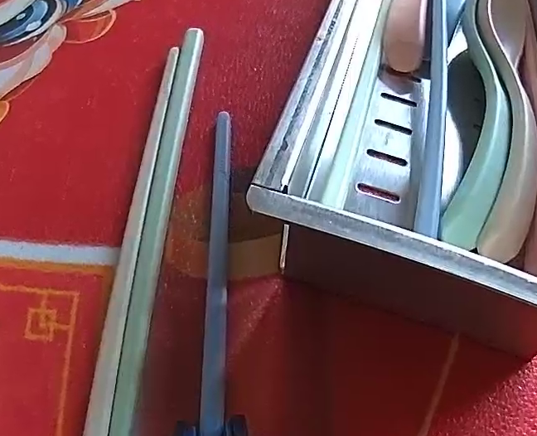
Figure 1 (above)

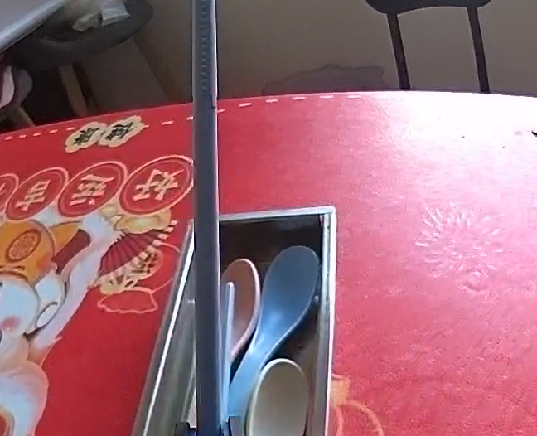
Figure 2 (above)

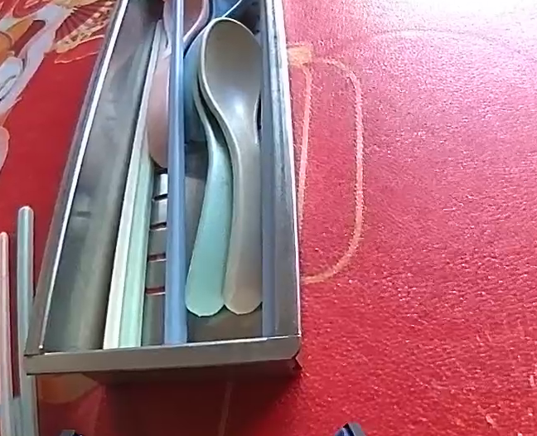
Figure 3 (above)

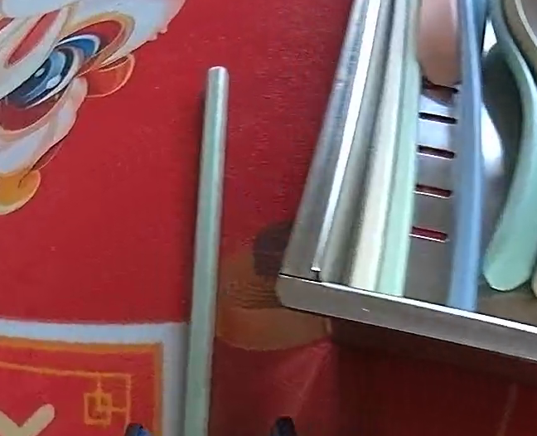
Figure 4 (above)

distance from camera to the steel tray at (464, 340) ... 9.4cm
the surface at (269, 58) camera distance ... 20.6cm
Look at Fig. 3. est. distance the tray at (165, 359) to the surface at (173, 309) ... 4.5cm
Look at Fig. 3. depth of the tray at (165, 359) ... 14.5cm
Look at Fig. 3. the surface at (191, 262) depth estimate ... 19.3cm
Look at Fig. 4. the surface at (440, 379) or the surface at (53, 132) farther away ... the surface at (53, 132)
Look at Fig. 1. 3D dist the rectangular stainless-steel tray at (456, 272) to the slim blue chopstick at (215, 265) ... 7.0cm
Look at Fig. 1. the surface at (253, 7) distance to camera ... 22.6cm
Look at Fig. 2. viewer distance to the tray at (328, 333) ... 25.5cm
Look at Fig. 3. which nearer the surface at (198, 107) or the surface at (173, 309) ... the surface at (173, 309)
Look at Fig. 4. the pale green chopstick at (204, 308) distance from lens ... 14.8cm
